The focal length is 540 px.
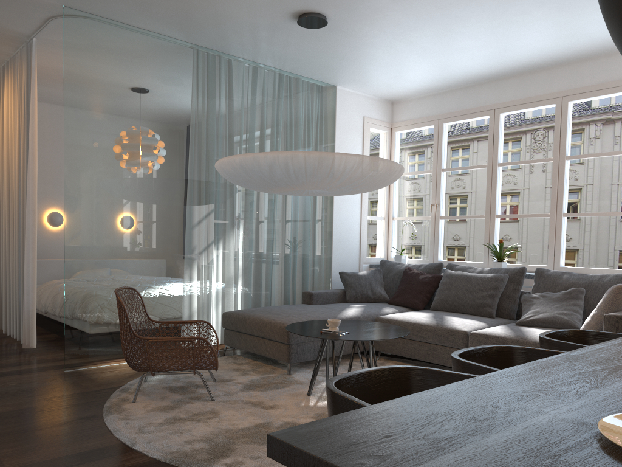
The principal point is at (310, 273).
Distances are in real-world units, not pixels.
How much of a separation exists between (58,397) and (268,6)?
3.13 metres

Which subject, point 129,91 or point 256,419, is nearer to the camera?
point 256,419

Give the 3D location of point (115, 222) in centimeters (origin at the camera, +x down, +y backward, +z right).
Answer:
(-42, -440, -160)

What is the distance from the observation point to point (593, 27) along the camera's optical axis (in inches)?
166

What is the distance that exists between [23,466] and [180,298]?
2468 mm

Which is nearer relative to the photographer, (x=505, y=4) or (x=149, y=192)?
(x=505, y=4)

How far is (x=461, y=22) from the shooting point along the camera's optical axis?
4185 mm

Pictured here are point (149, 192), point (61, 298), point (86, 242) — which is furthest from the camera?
point (61, 298)

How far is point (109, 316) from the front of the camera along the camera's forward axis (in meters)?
4.41

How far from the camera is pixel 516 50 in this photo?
4.75 metres

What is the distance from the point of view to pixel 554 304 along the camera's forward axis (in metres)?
4.24

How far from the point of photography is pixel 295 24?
429cm

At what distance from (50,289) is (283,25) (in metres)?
3.59

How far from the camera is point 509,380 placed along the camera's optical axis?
5.01 ft

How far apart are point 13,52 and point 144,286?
8.76ft

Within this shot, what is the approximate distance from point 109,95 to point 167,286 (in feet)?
5.37

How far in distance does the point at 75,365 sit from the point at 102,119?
197cm

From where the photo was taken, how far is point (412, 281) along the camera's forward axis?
5.40 meters

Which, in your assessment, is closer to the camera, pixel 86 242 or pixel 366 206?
pixel 86 242

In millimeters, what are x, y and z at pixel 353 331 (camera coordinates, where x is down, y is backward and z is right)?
(382, -3557, 280)

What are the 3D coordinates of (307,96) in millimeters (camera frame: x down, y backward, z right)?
(-1868, -5677, -35)

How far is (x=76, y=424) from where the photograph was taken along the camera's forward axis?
302cm

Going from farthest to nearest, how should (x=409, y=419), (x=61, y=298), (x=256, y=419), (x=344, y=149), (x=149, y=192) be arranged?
(x=344, y=149) > (x=61, y=298) > (x=149, y=192) > (x=256, y=419) > (x=409, y=419)
